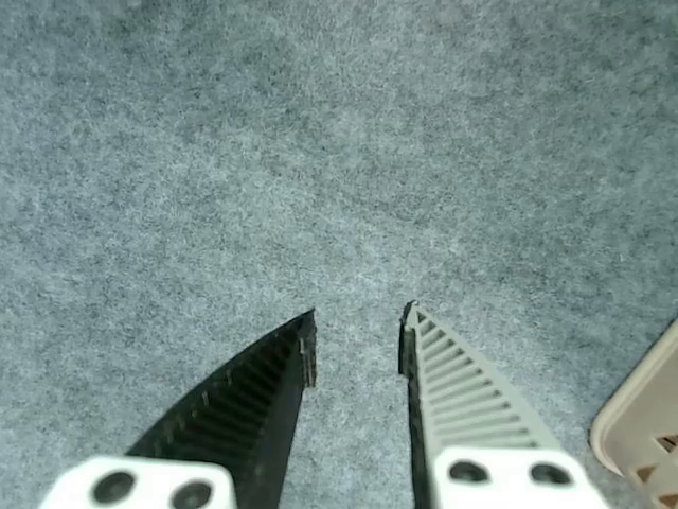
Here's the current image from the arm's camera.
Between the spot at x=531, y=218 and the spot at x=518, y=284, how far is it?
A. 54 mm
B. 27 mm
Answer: B.
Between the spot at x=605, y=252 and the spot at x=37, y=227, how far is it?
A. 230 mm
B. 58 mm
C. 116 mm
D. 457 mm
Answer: A.
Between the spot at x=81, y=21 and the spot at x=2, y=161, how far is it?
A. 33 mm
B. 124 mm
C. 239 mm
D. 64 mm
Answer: D.
